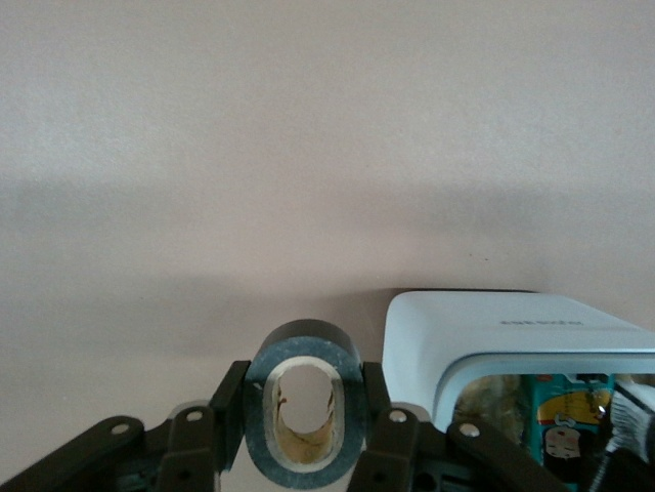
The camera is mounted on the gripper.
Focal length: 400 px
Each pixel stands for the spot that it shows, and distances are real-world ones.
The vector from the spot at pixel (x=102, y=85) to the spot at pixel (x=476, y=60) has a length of 9.5 in.
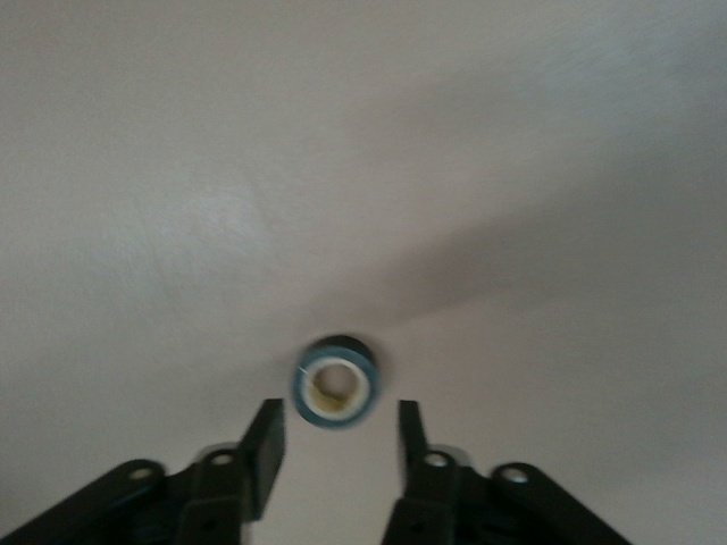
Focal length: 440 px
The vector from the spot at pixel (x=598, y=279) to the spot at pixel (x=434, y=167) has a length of 4.4 in.
